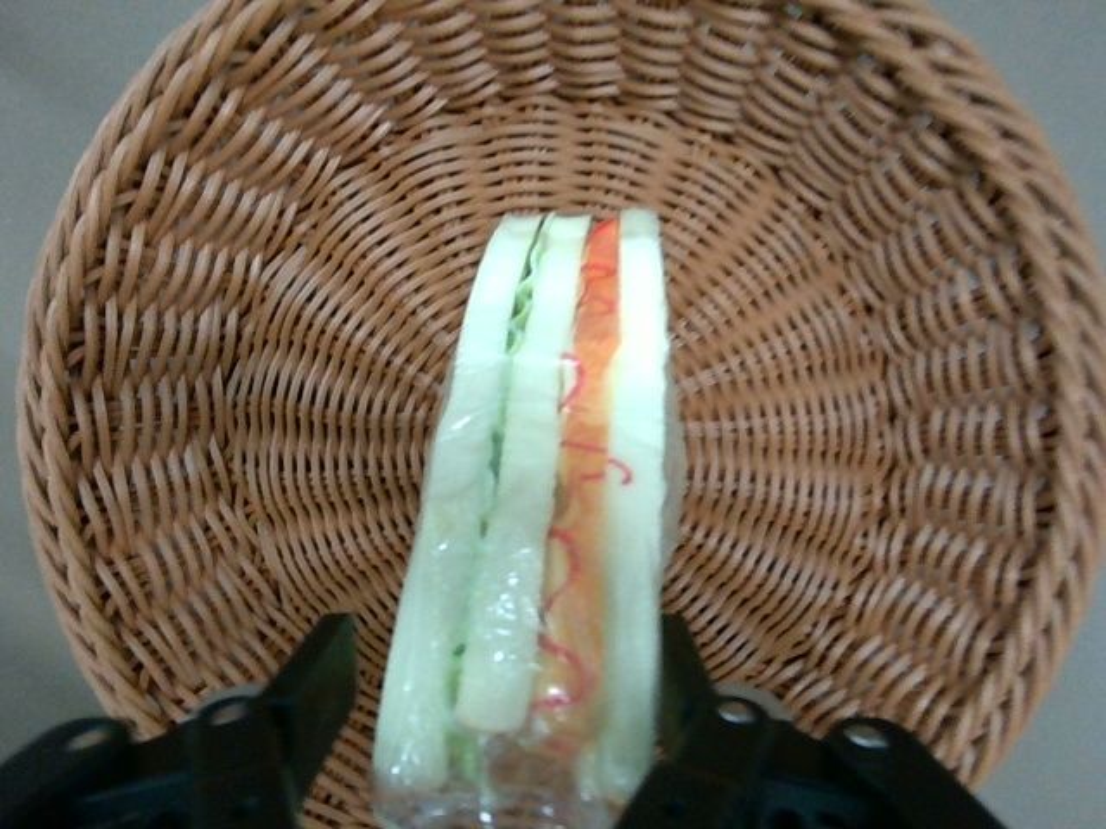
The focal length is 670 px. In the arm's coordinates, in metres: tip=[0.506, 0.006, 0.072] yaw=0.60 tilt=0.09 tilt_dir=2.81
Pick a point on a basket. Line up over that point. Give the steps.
Basket: at (286, 199)
Where the gripper would land: (507, 637)
Error right in the image ≈ -0.073 m
Error up in the image ≈ 0.119 m
Image right, in the arm's axes = (cos(yaw), sin(yaw)) = (cos(0.60), sin(0.60)) = (0.825, 0.565)
Image up, in the arm's axes = (-sin(yaw), cos(yaw)) = (-0.565, 0.825)
Move = error right · image right + error up · image up = -0.073 · (0.825, 0.565) + 0.119 · (-0.565, 0.825) = (-0.127, 0.057) m
Target = tip + move = (0.506, 0.006) + (-0.127, 0.057) = (0.379, 0.063) m
Length of the move = √((-0.127)² + 0.057²) = 0.139 m
Lined up before moving (within 0.02 m)? 0.139 ≥ 0.02, so no
